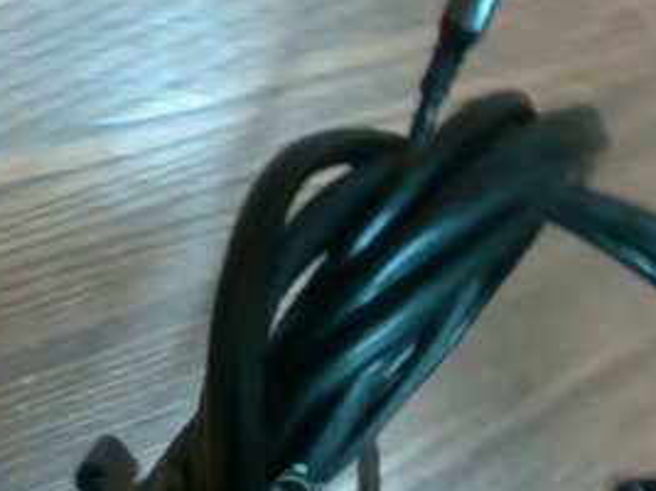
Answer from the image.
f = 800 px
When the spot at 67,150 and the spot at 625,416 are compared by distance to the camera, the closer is the spot at 67,150.
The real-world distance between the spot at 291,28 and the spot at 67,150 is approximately 9.9 centimetres.
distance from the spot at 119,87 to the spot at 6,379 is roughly 11.9 centimetres
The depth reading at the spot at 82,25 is 29.0 centimetres.
